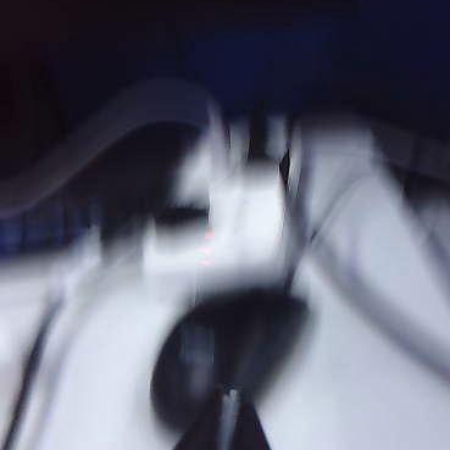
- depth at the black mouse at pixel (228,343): 0.274 meters
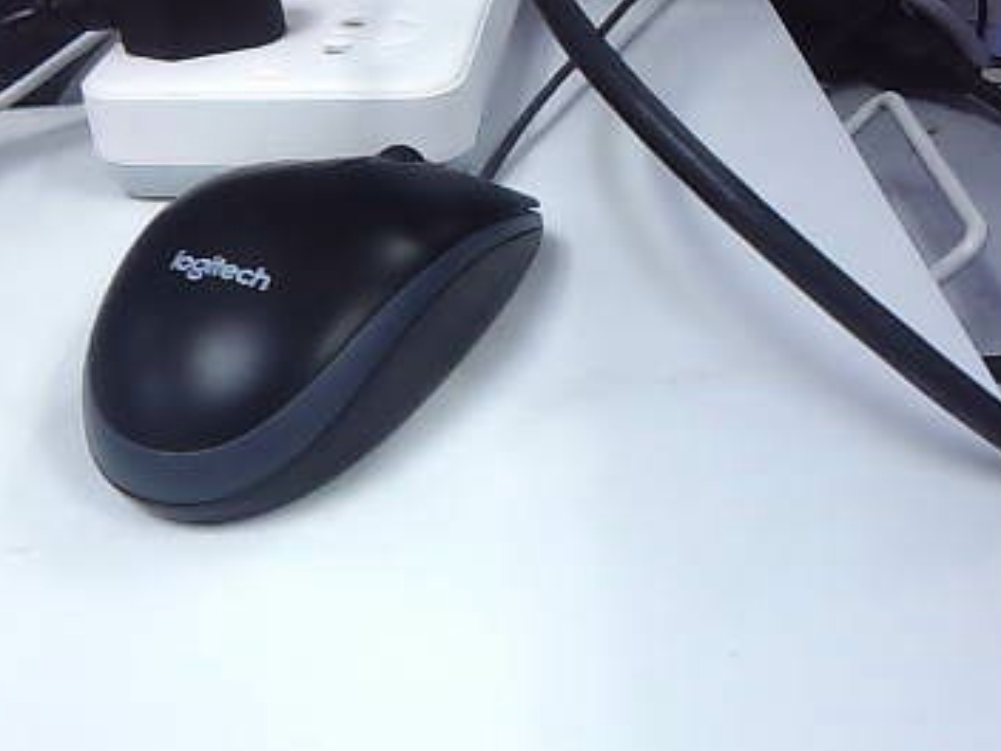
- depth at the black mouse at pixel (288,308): 0.216 meters
